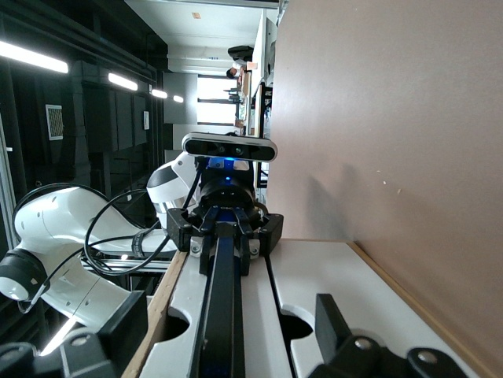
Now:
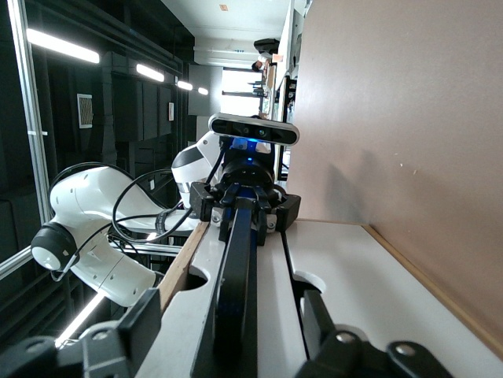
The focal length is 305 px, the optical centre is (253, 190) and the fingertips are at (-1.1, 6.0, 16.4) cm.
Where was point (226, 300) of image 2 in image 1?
[210, 365]
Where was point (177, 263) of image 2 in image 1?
[154, 305]
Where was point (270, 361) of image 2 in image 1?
out of view
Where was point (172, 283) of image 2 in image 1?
[149, 332]
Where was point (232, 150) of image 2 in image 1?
[209, 169]
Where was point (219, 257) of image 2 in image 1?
[201, 294]
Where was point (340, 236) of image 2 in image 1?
[326, 257]
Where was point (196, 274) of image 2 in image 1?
[176, 316]
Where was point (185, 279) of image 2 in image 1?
[164, 324]
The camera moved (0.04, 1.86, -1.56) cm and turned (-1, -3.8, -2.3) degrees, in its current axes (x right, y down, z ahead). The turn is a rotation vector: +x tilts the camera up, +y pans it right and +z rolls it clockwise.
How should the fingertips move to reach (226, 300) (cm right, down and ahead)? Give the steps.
Same point in image 1: (210, 365)
Lens distortion: small
Corrected for the turn = (210, 365) rotated by (1, 3.8, 2.3) degrees = (224, 355)
Disparity in y = 355 − 300 = 55 px
Pixels from centre = 355 − 190 = 165 px
Depth = (focal length × move down − pixels from centre × move ahead) / disparity = (305 × 1.86 − 165 × (-1.56)) / 55 = (567.3 − (-257.4)) / 55 = 824.7 / 55 = 15.0 cm
Right of the camera = (x − centre x) × depth / focal length = (226 − 253) × 15.0 / 305 = -1.3 cm
Down from the camera = (y − centre y) × depth / focal length = (300 − 190) × 15.0 / 305 = 5.4 cm
From the fingertips = (right, down, depth) − fingertips = (-1.3, 5.4, 15.0) − (-1.1, 6.0, 16.4) = (-0.2, -0.6, -1.4) cm
If I closed now, would that point be between the fingertips? yes
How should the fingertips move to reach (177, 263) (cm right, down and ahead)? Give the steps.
Same point in image 1: (154, 305)
Lens distortion: small
Corrected for the turn = (154, 305) rotated by (1, 3.8, 2.3) degrees = (172, 293)
Disparity in y = 293 − 263 = 30 px
Pixels from centre = 293 − 190 = 103 px
Depth = (focal length × move down − pixels from centre × move ahead) / disparity = (305 × 1.86 − 103 × (-1.56)) / 30 = (567.3 − (-160.68)) / 30 = 727.98 / 30 = 24.3 cm
Right of the camera = (x − centre x) × depth / focal length = (177 − 253) × 24.3 / 305 = -6.1 cm
Down from the camera = (y − centre y) × depth / focal length = (263 − 190) × 24.3 / 305 = 5.8 cm
From the fingertips = (right, down, depth) − fingertips = (-6.1, 5.8, 24.3) − (-1.1, 6.0, 16.4) = (-5.0, -0.2, 7.9) cm
If I closed now, would that point be between the fingertips? no
